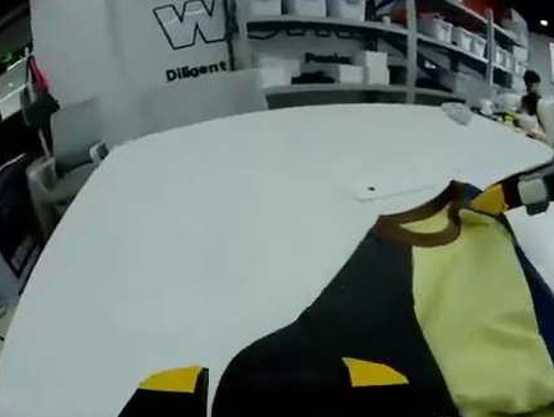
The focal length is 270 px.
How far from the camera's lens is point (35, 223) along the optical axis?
1.42 metres

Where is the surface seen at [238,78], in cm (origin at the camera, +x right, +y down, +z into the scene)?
(-13.3, -48.0, 90.6)

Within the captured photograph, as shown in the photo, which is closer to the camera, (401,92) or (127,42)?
(127,42)

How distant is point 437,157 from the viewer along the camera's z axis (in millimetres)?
467

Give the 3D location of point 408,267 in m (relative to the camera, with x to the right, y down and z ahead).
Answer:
(0.119, 0.050, 0.220)

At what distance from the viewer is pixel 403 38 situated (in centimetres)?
229.2

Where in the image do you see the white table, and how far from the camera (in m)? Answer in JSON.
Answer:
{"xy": [222, 207], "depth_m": 0.340}

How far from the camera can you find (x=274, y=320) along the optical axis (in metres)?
0.19

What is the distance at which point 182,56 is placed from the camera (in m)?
2.00

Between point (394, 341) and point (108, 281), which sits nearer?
point (394, 341)

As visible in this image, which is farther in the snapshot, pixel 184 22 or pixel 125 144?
pixel 184 22

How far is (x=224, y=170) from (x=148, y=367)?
0.34 metres

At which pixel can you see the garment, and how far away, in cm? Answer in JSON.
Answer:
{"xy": [413, 321], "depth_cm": 16.8}

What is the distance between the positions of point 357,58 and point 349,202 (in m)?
2.39

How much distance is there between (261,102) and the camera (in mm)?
958

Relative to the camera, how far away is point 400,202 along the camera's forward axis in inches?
12.84

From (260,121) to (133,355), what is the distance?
0.66m

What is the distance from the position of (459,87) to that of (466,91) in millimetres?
104

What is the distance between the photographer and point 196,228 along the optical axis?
11.99 inches
